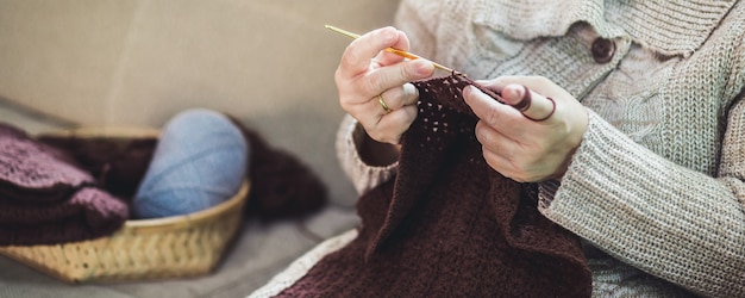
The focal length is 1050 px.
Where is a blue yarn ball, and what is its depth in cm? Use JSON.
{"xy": [193, 166], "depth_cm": 101.7}
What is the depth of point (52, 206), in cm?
92.8
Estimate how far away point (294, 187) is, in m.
1.08
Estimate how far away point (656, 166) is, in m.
0.77
